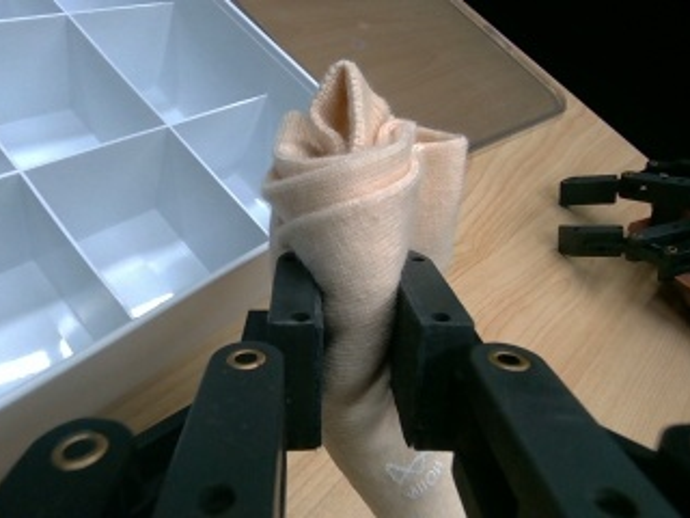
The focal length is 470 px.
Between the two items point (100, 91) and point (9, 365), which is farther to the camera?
point (100, 91)

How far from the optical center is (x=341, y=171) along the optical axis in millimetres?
78

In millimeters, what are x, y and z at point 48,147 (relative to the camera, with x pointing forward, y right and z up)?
(223, -149, 56)

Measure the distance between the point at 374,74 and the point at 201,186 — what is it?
0.822ft

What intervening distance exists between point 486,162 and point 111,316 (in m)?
0.323

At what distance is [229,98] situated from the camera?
249 millimetres

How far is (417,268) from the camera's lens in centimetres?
9.5

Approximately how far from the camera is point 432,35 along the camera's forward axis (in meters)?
0.489

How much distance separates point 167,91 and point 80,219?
115mm

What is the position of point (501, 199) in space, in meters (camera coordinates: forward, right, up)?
(0.370, 0.119, 0.045)

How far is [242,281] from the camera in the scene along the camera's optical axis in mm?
166

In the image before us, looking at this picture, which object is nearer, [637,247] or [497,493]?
[497,493]

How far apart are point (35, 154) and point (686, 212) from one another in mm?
418

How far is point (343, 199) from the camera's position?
0.265 feet

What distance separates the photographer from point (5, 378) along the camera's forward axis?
0.529 feet

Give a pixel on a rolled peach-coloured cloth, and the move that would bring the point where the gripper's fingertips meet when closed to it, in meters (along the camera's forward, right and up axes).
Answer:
[361,206], offset (-0.034, 0.003, 0.017)

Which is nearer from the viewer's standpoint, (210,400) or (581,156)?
(210,400)

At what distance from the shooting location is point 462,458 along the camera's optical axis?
0.075m
